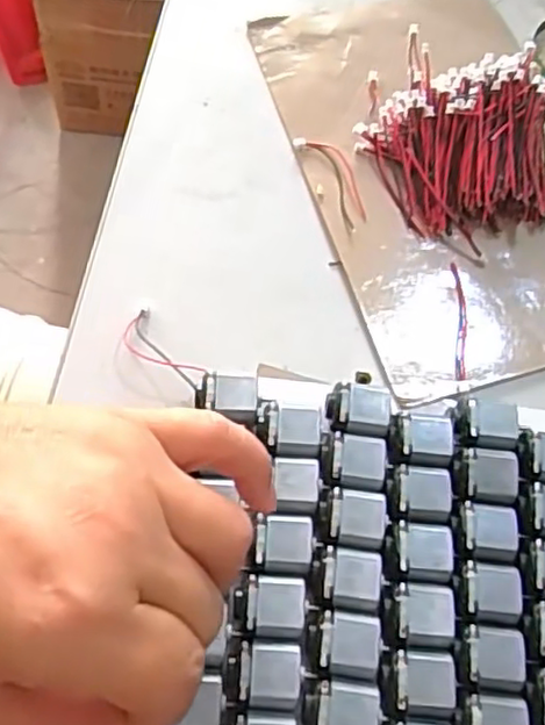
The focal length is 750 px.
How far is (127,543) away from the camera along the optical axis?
0.196 metres

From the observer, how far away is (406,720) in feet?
0.812

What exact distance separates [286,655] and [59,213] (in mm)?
1067

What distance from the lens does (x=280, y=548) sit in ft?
0.861

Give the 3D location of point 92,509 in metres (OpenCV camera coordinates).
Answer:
(-0.046, 0.037, 0.195)

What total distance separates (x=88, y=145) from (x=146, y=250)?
3.294ft

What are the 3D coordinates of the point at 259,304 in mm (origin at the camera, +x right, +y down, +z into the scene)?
(-5, -24, 310)

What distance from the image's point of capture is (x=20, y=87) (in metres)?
1.244

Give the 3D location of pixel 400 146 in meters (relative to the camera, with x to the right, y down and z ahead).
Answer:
(0.058, -0.098, 0.331)

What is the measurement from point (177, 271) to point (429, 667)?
173 millimetres

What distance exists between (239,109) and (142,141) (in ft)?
0.163

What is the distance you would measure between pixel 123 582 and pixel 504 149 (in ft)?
0.800

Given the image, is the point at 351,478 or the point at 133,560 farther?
the point at 351,478

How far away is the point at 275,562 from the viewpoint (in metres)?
0.262

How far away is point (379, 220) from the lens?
0.327 metres

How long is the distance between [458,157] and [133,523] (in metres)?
0.214

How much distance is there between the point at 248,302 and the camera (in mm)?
310

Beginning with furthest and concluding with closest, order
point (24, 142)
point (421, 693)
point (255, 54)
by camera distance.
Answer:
point (24, 142)
point (255, 54)
point (421, 693)

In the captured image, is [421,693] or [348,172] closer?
[421,693]

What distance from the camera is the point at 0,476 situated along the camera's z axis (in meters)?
0.200

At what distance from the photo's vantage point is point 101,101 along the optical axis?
1149 millimetres

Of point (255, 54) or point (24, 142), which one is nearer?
point (255, 54)

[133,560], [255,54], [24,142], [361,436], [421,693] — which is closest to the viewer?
[133,560]
